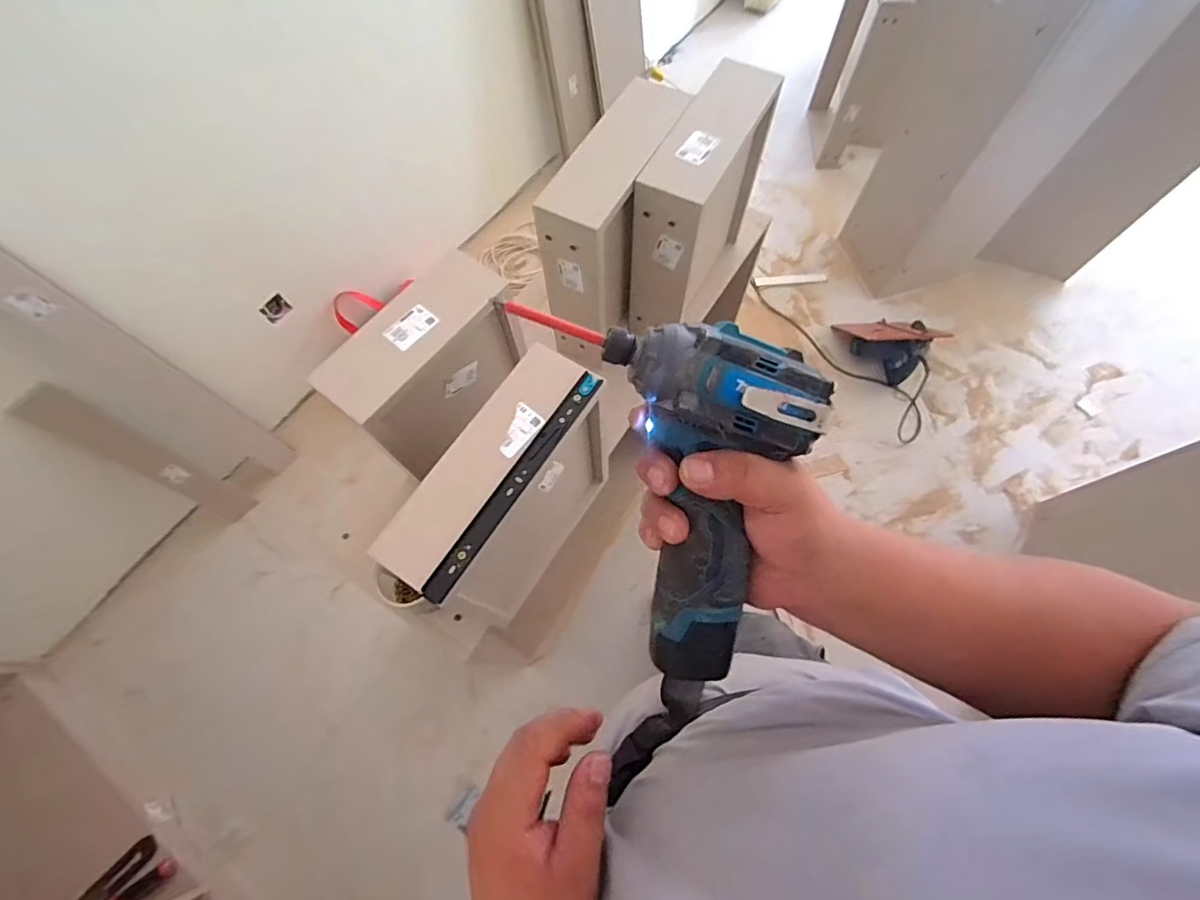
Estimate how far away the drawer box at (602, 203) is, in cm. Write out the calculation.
Opposite edges: (636, 77), (565, 320)
True size ≈ 43.1 cm
Apparent size = √((636 − 565)² + (320 − 77)²) = 253 px
Focal length ≈ 530 px
Distance = focal length × true size ÷ apparent size = 530 × 43.1 ÷ 253 = 90.3 cm
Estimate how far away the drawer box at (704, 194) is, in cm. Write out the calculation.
Opposite edges: (728, 59), (645, 328)
True size ≈ 48.8 cm
Apparent size = √((728 − 645)² + (328 − 59)²) = 282 px
Distance = focal length × true size ÷ apparent size = 530 × 48.8 ÷ 282 = 91.7 cm
